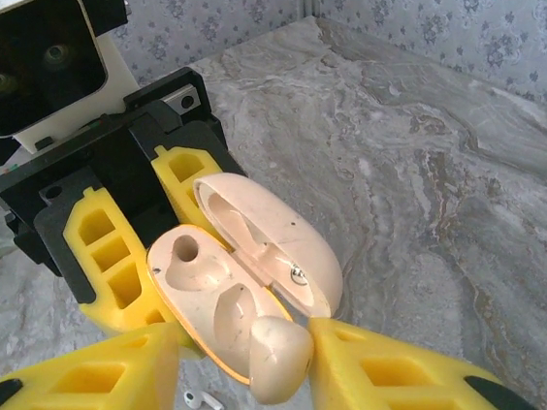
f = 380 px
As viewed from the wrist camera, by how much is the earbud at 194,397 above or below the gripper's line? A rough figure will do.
Down: 21 centimetres
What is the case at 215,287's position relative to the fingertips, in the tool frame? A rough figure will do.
Left: 1 centimetre, up: 1 centimetre, forward: 1 centimetre
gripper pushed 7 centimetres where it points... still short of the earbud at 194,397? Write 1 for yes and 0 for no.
1
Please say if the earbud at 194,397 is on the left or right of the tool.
Left
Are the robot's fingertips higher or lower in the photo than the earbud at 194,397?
Higher
